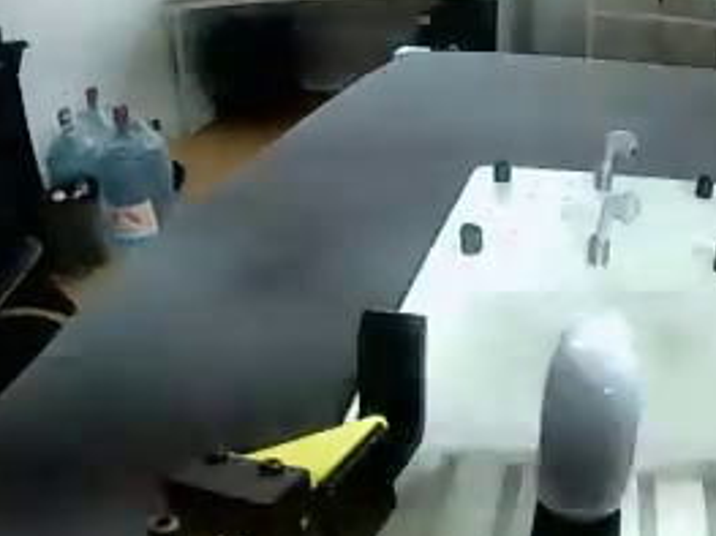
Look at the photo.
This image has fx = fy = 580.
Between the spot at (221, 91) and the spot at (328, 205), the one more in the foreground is the spot at (328, 205).
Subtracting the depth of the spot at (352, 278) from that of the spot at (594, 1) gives 1.60 m.
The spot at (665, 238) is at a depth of 0.25 m.
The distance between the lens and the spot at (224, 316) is 0.27 m.
